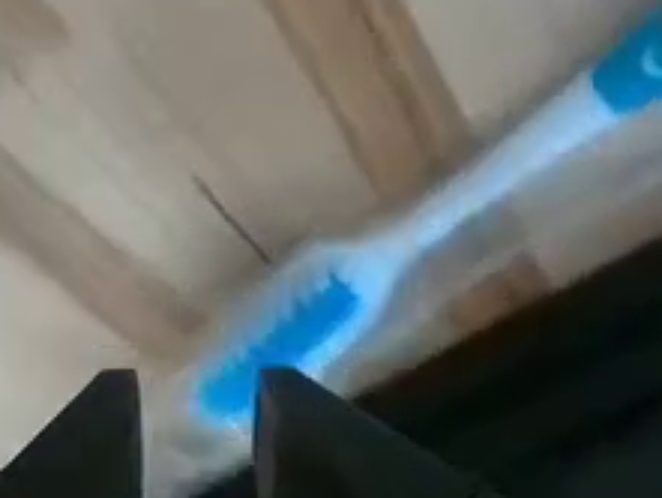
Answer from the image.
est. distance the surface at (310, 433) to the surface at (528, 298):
9 cm
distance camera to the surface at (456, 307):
16 cm
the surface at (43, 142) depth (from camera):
10 cm
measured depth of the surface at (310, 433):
9 cm
